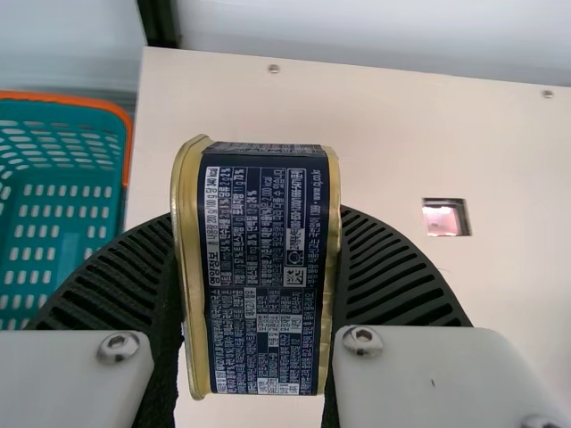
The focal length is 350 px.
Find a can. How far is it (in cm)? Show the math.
Location: (268, 277)
Opposite edges: (180, 268), (337, 262)
Apparent size = √((337 − 180)² + (268 − 262)²) = 157 px
Physical size ≈ 4.6 cm
Depth = focal length × physical size ÷ apparent size = 350 × 4.6 ÷ 157 = 10.3 cm
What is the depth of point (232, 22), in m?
0.468
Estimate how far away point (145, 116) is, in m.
0.419
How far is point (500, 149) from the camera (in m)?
0.501
